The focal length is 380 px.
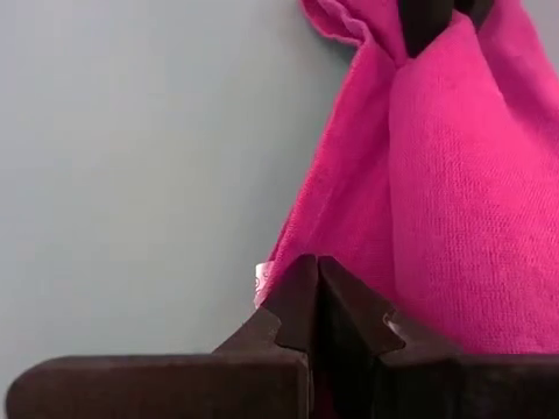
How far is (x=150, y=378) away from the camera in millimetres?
35

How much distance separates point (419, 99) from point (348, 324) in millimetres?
78

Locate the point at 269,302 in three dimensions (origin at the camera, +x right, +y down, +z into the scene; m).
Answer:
(-0.002, 0.019, 0.078)

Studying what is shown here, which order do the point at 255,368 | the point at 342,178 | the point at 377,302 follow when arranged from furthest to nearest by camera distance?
1. the point at 342,178
2. the point at 377,302
3. the point at 255,368

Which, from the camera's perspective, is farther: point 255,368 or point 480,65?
point 480,65

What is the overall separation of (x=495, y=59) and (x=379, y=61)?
3.9 cm

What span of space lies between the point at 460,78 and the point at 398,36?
0.027m

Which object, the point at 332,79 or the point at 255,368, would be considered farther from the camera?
the point at 332,79

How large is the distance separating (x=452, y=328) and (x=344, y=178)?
51 mm

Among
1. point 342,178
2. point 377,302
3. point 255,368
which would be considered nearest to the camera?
point 255,368

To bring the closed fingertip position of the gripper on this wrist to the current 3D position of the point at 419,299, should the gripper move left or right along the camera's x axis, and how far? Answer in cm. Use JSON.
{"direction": "right", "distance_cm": 2.7}

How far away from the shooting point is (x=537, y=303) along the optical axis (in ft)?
0.304

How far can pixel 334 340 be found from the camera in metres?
0.082

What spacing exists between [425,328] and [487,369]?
0.106 ft

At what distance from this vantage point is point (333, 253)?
0.367 ft

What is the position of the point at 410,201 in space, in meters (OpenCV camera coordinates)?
(0.037, -0.002, 0.108)

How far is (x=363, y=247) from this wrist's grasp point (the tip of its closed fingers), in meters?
0.017

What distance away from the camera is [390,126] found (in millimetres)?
121

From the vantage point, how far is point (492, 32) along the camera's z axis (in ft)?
0.415

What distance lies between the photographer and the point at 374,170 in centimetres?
12.1

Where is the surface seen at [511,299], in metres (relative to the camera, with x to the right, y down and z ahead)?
(0.058, 0.022, 0.092)

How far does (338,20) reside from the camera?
13.4 cm

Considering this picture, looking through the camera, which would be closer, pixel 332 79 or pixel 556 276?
pixel 556 276

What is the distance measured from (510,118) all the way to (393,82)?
38 millimetres

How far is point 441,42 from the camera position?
122mm

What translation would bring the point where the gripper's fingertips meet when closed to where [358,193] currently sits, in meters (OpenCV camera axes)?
(0.014, -0.025, 0.009)
